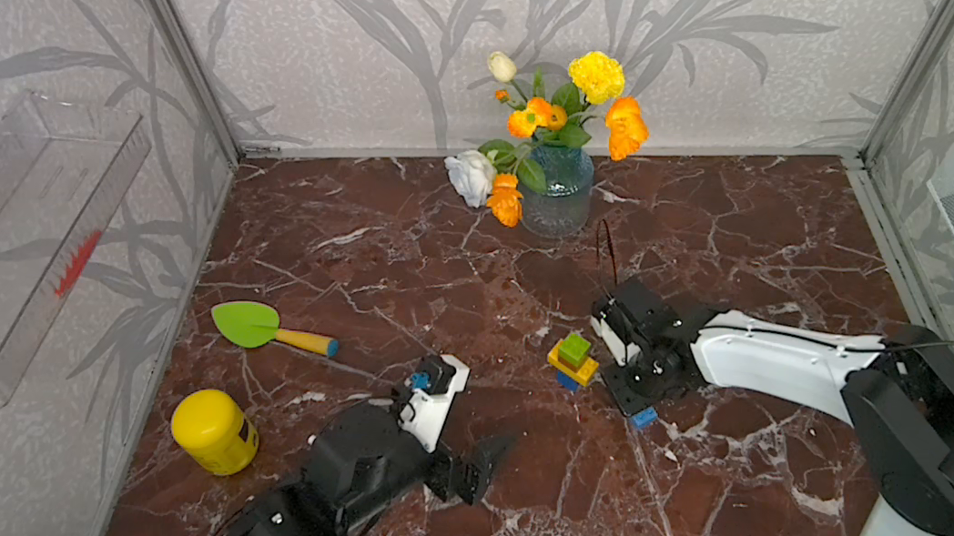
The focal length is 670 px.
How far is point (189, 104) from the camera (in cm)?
113.0
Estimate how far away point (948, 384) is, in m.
0.50
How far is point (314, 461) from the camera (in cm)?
58.2
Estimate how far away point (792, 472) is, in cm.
86.9
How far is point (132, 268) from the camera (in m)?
0.97
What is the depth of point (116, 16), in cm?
93.7
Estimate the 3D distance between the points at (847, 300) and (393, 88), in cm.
81.9
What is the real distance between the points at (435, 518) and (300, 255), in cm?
47.9
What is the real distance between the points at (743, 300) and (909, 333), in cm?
53.0
